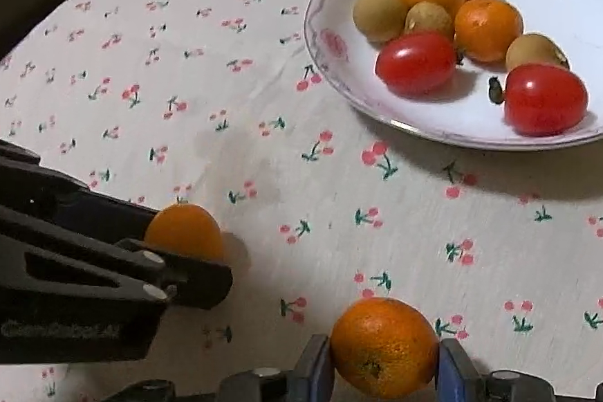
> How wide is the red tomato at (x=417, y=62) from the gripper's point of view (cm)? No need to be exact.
4 centimeters.
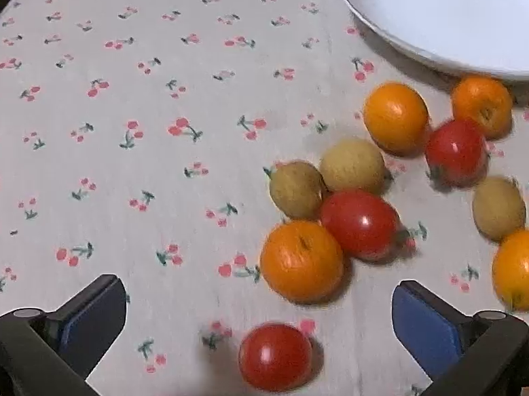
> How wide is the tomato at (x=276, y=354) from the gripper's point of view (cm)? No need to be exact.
3 centimeters.
